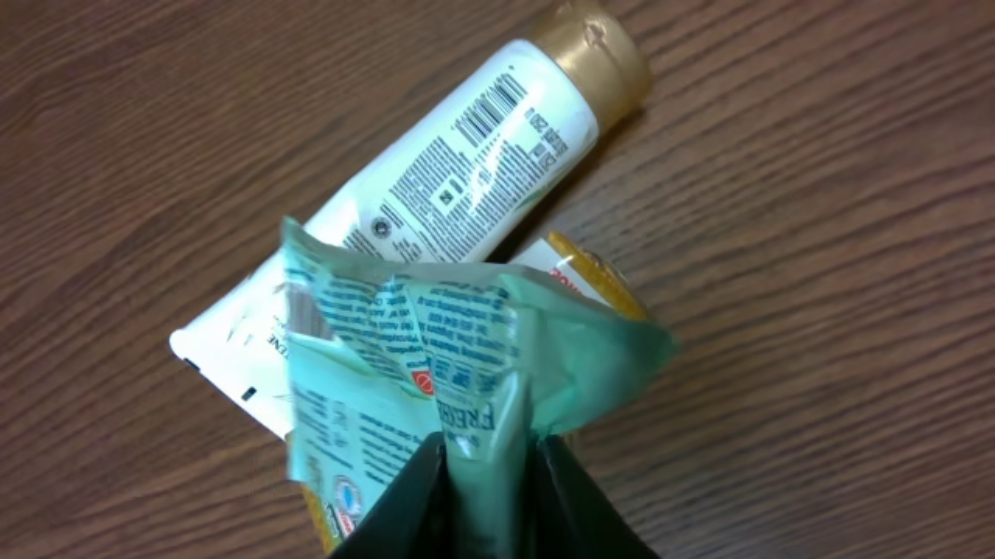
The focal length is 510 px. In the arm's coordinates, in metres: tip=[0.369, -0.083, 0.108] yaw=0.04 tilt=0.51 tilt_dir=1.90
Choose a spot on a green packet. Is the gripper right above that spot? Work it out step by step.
Green packet: pixel (471, 351)
Spot straight below the gripper: (491, 462)
Gap right in the image ≈ -0.001 m
Gap up in the image ≈ 0.022 m
Image right, in the arm's axes = (cos(yaw), sin(yaw)) = (cos(0.04), sin(0.04)) = (0.999, 0.040)
Image up, in the arm's axes = (-sin(yaw), cos(yaw)) = (-0.040, 0.999)
Move = gap right × image right + gap up × image up = -0.001 × (0.999, 0.040) + 0.022 × (-0.040, 0.999) = (-0.002, 0.022) m
New position = tip + move = (0.369, -0.083) + (-0.002, 0.022) = (0.367, -0.061) m
Distance to move = √((-0.002)² + 0.022²) = 0.022 m
Lined up (within 0.02 m)? 0.022 ≥ 0.02, so no
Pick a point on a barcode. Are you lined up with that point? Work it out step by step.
Barcode: pixel (499, 100)
Spot straight below the gripper: (491, 462)
Gap right in the image ≈ -0.010 m
Gap up in the image ≈ 0.100 m
Image right, in the arm's axes = (cos(yaw), sin(yaw)) = (cos(0.04), sin(0.04)) = (0.999, 0.040)
Image up, in the arm's axes = (-sin(yaw), cos(yaw)) = (-0.040, 0.999)
Move = gap right × image right + gap up × image up = -0.010 × (0.999, 0.040) + 0.100 × (-0.040, 0.999) = (-0.014, 0.100) m
New position = tip + move = (0.369, -0.083) + (-0.014, 0.100) = (0.355, 0.017) m
Distance to move = √((-0.014)² + 0.100²) = 0.101 m
Lined up (within 0.02 m)? 0.101 ≥ 0.02, so no
